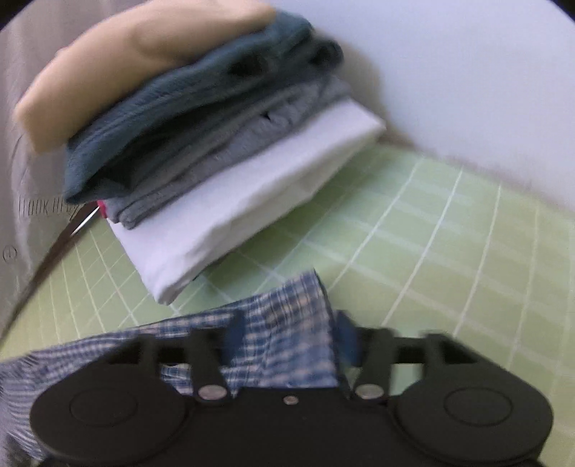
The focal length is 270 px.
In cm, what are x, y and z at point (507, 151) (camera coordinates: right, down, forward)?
(25.1, -11.4, 22.4)

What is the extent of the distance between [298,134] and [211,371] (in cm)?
19.7

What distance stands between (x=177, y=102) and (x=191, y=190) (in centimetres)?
6.8

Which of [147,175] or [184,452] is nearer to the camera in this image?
[184,452]

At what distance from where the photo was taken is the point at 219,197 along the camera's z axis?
0.18m

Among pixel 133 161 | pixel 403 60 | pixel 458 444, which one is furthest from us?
pixel 403 60

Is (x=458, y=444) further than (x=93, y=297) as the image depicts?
No

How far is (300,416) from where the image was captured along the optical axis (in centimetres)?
4.9

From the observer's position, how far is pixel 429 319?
0.544 feet

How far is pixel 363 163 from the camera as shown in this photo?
0.29 meters

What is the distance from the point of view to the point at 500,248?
183 millimetres

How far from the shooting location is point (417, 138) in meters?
0.30

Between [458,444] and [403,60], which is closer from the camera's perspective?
[458,444]

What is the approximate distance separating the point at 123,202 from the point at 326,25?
302 mm

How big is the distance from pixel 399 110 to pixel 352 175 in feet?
0.39

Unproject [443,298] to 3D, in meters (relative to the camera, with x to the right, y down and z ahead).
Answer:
(0.110, 0.036, 0.172)

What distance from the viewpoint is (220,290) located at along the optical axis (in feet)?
0.72

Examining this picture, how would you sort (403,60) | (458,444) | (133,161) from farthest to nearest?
(403,60) > (133,161) > (458,444)

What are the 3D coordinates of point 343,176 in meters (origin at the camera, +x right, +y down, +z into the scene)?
(0.055, -0.078, 0.281)

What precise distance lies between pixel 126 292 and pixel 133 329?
0.188 feet

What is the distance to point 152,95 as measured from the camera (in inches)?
5.46

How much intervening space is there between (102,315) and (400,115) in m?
0.42

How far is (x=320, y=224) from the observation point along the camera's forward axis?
24.2 cm
